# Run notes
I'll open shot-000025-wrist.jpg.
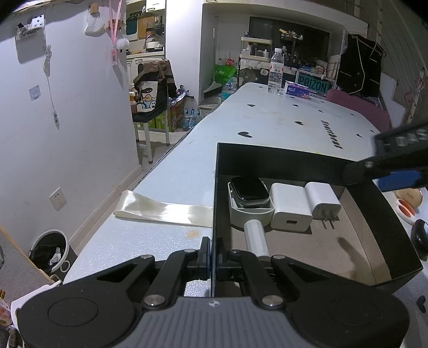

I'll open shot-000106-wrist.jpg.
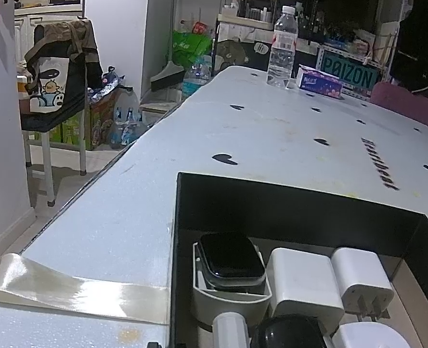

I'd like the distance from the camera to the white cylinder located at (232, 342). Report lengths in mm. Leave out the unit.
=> 167
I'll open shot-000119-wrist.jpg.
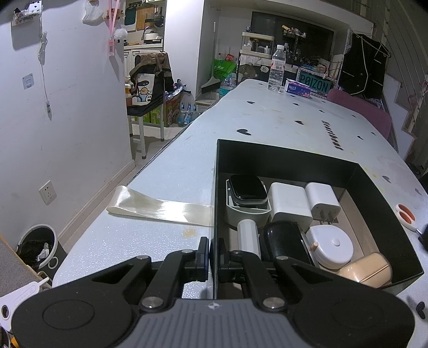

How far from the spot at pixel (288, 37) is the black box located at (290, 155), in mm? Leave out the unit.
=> 2023
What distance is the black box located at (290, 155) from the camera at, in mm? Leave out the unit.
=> 229
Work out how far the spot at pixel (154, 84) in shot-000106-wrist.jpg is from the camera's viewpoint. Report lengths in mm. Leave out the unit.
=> 2231
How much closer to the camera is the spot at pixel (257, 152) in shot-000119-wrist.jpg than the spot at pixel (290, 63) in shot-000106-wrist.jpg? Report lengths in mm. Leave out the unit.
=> 663
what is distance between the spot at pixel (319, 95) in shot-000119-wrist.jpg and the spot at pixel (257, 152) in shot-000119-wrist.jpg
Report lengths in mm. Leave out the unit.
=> 1891
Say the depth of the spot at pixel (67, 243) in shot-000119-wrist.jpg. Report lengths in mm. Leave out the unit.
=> 861
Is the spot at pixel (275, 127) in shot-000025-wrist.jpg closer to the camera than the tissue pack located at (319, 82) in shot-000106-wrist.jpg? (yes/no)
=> Yes.
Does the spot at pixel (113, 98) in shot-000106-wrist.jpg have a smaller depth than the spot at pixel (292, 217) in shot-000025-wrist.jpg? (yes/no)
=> No.
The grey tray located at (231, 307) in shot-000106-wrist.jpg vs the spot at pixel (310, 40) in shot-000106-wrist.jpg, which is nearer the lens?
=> grey tray located at (231, 307) in shot-000106-wrist.jpg
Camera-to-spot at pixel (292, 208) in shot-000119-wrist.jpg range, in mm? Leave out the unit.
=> 201
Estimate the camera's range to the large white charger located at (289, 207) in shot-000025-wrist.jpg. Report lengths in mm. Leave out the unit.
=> 202
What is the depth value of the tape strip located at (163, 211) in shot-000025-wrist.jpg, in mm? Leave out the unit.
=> 222
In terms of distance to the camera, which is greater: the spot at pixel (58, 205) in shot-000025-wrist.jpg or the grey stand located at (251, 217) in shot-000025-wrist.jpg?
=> spot at pixel (58, 205) in shot-000025-wrist.jpg
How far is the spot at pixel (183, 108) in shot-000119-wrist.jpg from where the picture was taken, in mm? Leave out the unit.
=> 2179
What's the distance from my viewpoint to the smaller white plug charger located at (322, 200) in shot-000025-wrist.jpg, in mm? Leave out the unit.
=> 216
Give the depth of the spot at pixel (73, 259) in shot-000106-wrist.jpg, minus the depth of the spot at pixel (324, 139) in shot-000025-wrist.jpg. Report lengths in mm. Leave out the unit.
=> -203
